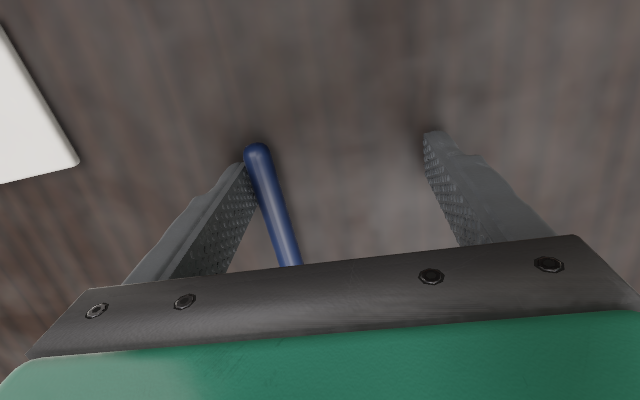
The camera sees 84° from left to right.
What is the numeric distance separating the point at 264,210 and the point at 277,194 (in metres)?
0.01

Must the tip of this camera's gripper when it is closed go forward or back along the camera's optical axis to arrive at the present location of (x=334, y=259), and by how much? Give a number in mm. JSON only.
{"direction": "forward", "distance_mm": 27}

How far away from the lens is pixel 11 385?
62 mm

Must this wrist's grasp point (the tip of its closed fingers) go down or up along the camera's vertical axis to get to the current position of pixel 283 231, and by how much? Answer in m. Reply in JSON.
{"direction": "down", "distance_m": 0.033}

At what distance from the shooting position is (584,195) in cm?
18.3

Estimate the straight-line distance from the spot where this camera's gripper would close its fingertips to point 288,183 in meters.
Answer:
0.03

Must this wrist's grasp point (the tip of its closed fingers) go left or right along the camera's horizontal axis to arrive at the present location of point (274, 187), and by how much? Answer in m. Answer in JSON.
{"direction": "left", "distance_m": 0.032}

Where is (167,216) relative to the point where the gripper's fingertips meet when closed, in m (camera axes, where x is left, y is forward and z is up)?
(0.097, 0.021, -0.026)

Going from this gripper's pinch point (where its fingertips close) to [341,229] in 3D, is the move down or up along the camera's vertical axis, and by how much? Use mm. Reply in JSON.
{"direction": "down", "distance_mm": 33}

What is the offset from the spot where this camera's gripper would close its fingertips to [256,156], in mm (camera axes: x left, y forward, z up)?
(39, -14, 5)

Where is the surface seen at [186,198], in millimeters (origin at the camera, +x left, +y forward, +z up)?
(75, 199, 1)

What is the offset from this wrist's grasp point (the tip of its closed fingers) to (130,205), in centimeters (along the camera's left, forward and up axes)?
(11.8, 1.9, -1.9)

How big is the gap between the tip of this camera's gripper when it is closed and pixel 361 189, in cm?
1.8

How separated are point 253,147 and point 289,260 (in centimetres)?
6.7

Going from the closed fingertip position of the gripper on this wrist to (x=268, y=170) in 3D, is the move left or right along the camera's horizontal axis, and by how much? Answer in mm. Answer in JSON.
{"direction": "left", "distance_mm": 34}

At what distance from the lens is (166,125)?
0.590 ft

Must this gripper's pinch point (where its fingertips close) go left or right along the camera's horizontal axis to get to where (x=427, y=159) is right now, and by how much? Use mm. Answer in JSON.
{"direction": "right", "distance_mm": 42}

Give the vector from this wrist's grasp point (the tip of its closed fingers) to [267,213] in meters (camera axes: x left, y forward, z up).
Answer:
(0.036, 0.001, -0.023)

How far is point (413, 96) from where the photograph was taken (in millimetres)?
165
